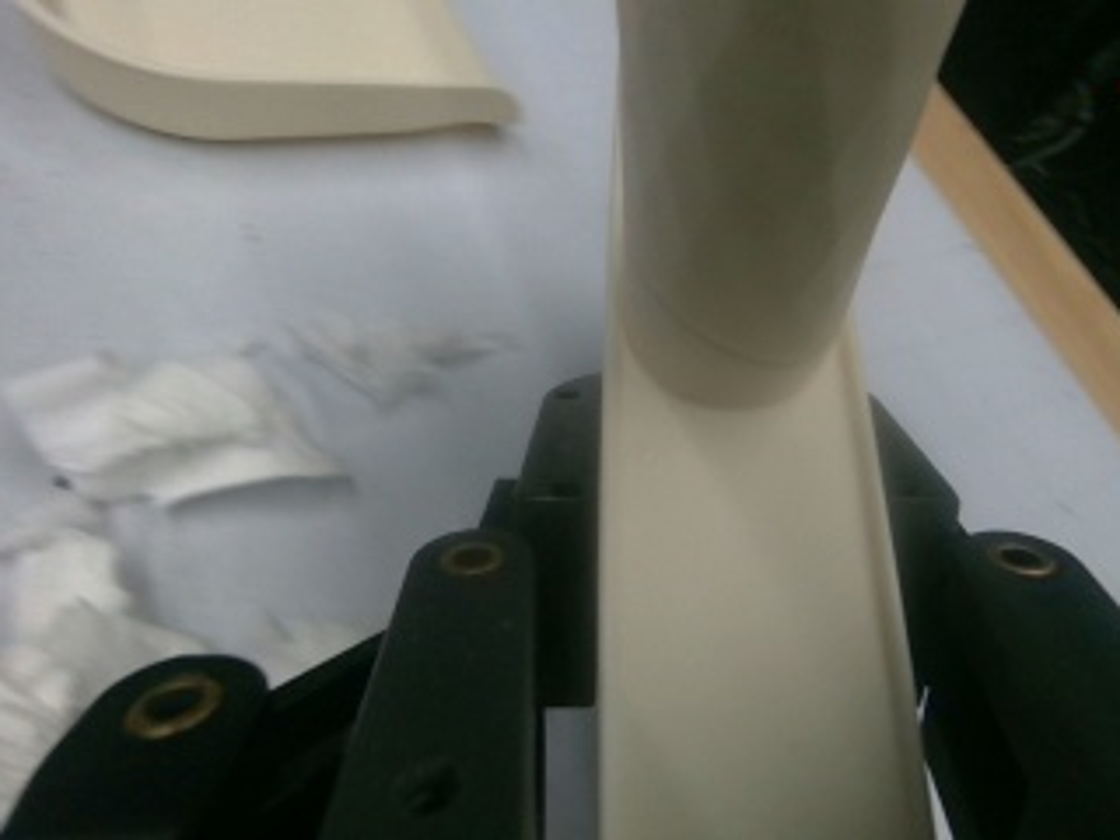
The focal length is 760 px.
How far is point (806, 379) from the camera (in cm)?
9.0
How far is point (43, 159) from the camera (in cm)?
15.0
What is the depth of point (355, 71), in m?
0.191
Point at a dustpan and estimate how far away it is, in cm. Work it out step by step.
Location: (274, 92)
Endpoints: (54, 70), (488, 70)
Apparent size = 488 - 54 = 434 px
Real size ≈ 9.9 cm
Distance from the camera = focal length × real size / apparent size = 760 × 9.9 / 434 = 17.3 cm
